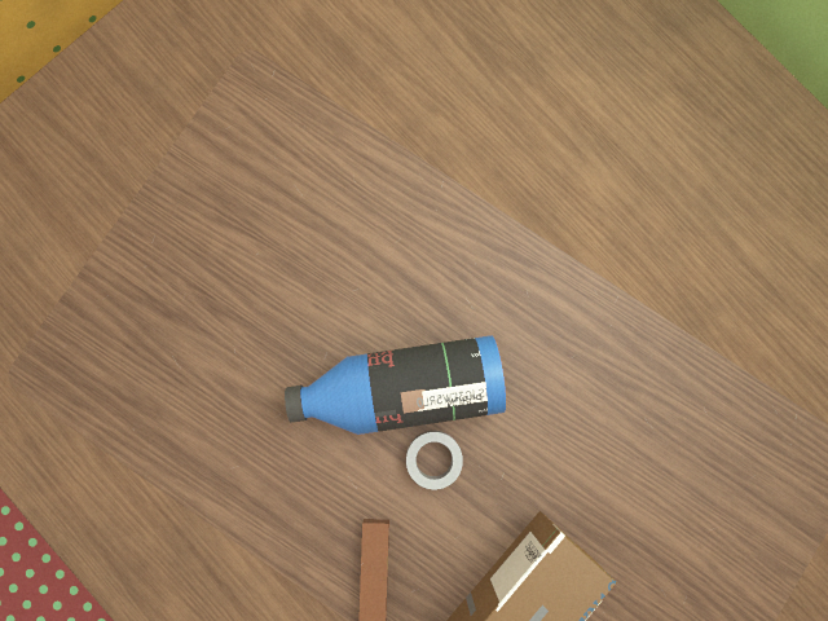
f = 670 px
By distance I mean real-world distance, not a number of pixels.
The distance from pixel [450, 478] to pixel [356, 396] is 11.5 cm.
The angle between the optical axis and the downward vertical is 6 degrees.
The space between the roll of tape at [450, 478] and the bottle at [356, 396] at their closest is 1.1 cm.
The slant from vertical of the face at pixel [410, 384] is 86 degrees.
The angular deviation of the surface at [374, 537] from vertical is 90 degrees.
